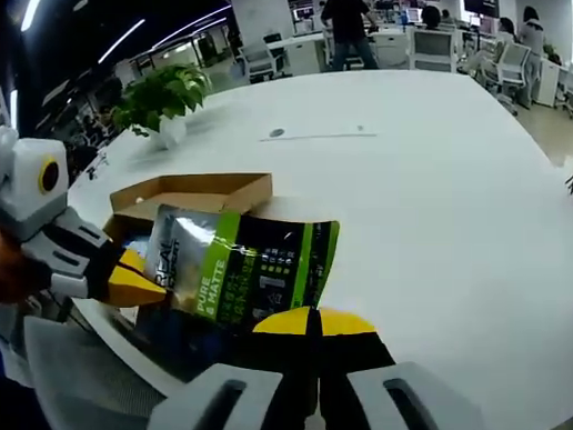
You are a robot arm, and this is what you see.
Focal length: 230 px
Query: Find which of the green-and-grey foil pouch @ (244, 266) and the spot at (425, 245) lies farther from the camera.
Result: the spot at (425, 245)
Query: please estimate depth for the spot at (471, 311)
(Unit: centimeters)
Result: 18.7 centimeters
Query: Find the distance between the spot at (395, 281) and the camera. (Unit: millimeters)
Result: 249 millimeters
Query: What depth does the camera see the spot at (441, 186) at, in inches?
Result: 12.7 inches
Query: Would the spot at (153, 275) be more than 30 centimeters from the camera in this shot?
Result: no
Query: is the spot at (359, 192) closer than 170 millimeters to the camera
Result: no
